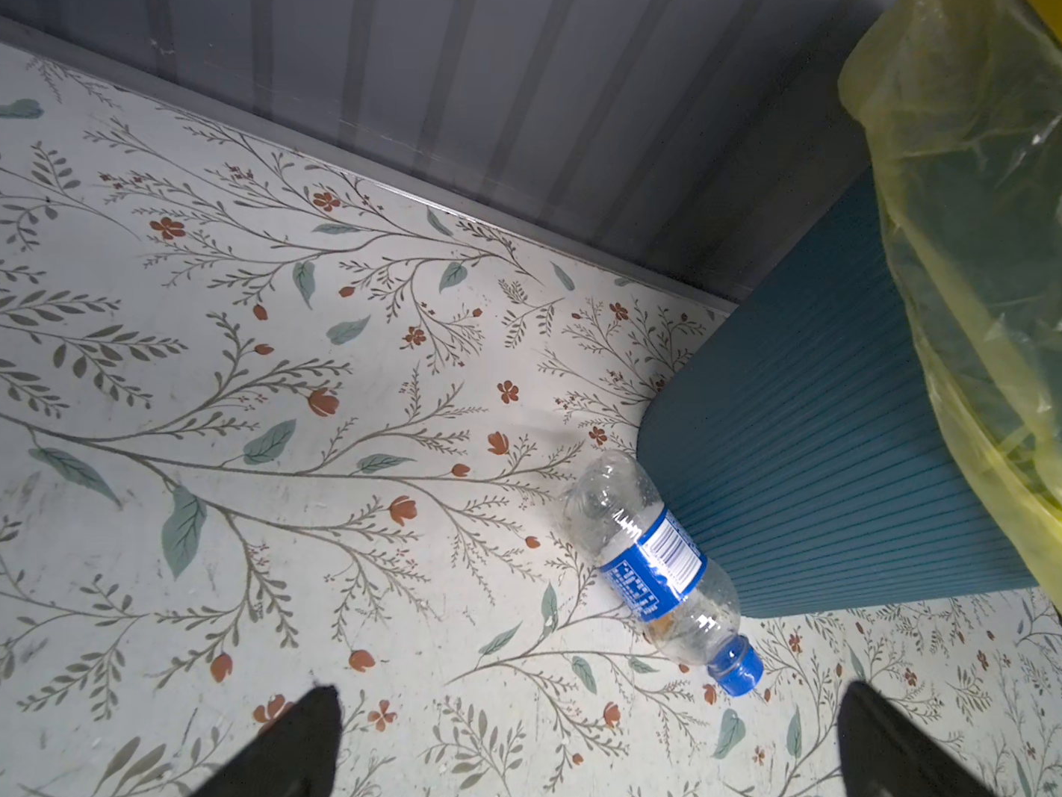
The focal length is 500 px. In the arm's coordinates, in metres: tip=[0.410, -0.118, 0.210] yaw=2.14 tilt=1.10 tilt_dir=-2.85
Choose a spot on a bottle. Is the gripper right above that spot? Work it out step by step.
Bottle: at (678, 591)
Spot straight below the gripper: (392, 749)
Offset right in the picture ≈ 0.133 m
Offset up in the picture ≈ 0.070 m
Picture right, in the arm's axes = (cos(yaw), sin(yaw)) = (cos(2.14), sin(2.14)) = (-0.539, 0.842)
Picture up, in the arm's axes = (-sin(yaw), cos(yaw)) = (-0.842, -0.539)
Move = offset right * picture right + offset up * picture up = 0.133 * (-0.539, 0.842) + 0.070 * (-0.842, -0.539) = (-0.131, 0.074) m
New position = tip + move = (0.410, -0.118) + (-0.131, 0.074) = (0.279, -0.044) m
Distance to move = sqrt((-0.131)^2 + 0.074^2) = 0.150 m
Lined up (within 0.02 m)? 0.150 >= 0.02, so no
